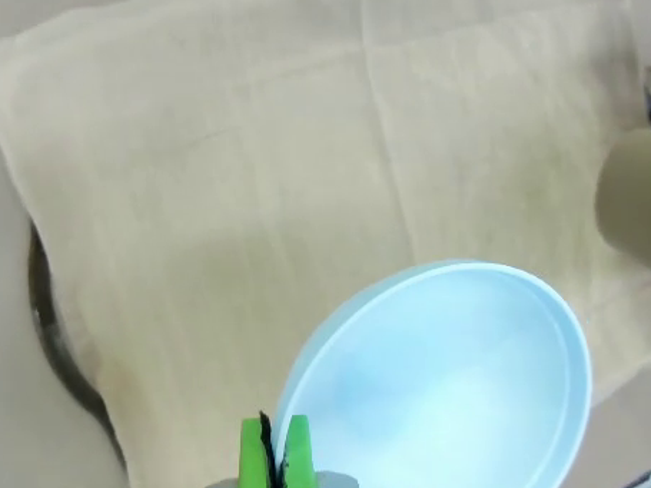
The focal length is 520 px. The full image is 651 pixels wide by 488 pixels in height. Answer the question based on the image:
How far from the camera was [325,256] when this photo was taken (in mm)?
296

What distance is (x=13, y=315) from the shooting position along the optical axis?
267mm

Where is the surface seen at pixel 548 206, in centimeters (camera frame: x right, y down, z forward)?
(14.9, -2.6, 32.4)

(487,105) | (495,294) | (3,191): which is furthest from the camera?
(487,105)

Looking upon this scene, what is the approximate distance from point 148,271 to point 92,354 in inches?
2.31

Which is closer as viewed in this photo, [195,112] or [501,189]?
[195,112]

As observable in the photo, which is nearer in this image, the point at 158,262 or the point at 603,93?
the point at 158,262

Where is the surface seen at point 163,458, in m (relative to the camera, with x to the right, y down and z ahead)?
(-0.097, 0.128, 0.283)

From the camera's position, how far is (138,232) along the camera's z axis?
271 mm

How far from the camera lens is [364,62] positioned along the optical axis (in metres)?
0.285

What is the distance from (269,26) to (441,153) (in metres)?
0.124

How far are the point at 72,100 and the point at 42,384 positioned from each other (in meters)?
0.168

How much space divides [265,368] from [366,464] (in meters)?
0.147

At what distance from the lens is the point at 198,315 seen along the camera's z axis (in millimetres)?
283

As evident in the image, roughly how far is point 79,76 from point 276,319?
6.92 inches

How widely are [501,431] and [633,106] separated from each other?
11.27 inches

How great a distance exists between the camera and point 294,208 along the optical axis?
288 mm

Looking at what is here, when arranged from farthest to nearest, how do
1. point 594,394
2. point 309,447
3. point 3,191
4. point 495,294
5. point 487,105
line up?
point 594,394 > point 487,105 > point 3,191 > point 495,294 > point 309,447

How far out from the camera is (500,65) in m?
0.303

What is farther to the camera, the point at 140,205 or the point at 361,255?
the point at 361,255

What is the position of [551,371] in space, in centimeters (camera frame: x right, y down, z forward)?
(7.7, 4.3, 16.1)

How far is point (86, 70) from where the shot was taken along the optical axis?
0.249 m

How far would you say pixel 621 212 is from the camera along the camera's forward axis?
214 mm
